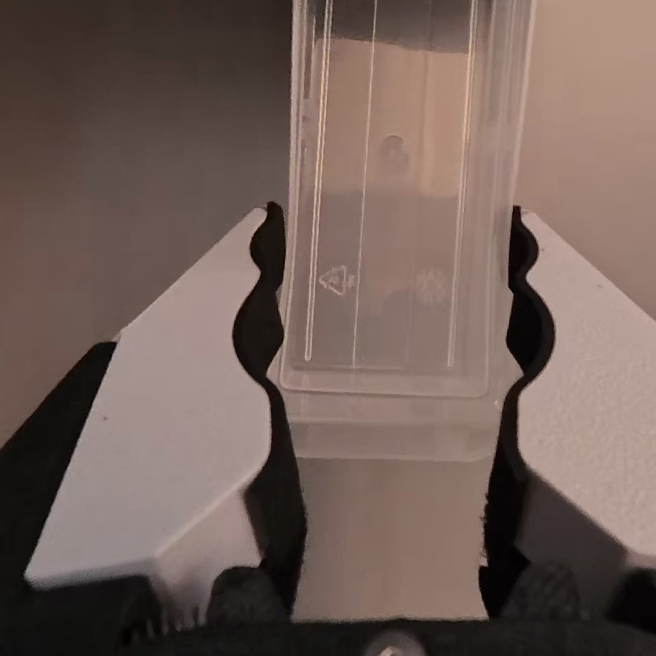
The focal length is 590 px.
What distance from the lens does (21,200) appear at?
23.9 centimetres

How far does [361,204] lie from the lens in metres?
0.161

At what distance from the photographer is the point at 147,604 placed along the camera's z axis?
0.068 meters

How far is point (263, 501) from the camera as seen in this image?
7.6cm

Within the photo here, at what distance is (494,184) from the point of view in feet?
0.493

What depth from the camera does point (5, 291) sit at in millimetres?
246

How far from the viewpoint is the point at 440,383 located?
0.169 m

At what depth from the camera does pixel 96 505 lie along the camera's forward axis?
2.95 inches
